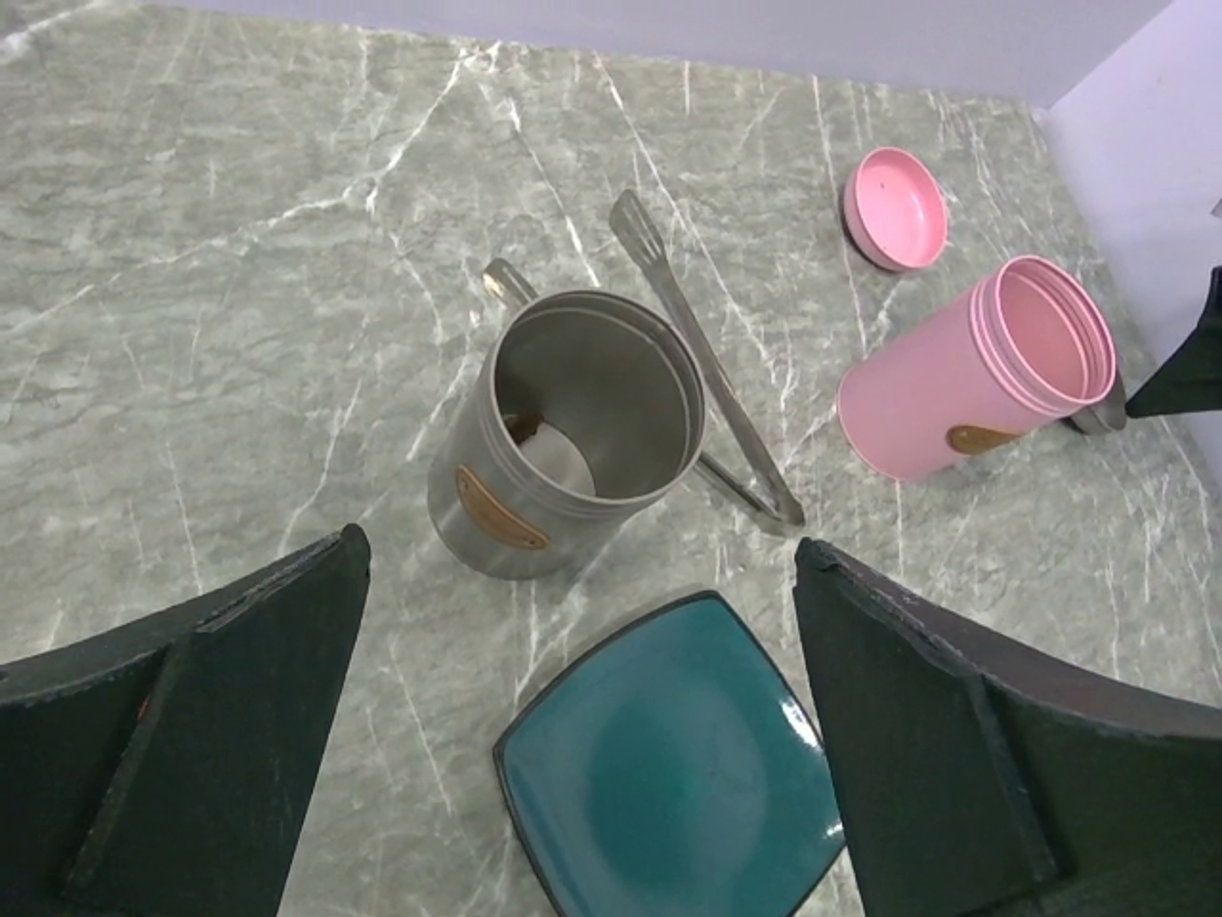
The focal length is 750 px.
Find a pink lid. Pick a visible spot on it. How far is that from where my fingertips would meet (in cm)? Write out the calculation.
Where the fingertips would meet: pixel (578, 552), depth ≈ 14.9 cm
Pink lid: pixel (896, 205), depth ≈ 68.9 cm
Forward = object depth - fingertip depth = 68.9 - 14.9 = 54.0 cm
Right of the fingertips ≈ 27.3 cm
Down from the fingertips ≈ -25.7 cm
Straight-line distance = √(forward² + right² + down²) = √(54.0² + 27.3² + (-25.7)²) = 65.7 cm
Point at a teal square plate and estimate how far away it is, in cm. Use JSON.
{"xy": [669, 776], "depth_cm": 42.5}
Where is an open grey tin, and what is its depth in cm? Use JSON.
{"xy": [573, 430], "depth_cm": 45.9}
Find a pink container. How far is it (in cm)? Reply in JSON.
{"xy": [974, 363], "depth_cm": 47.4}
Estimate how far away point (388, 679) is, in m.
0.402
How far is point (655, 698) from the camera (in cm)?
43.6
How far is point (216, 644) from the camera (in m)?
0.094
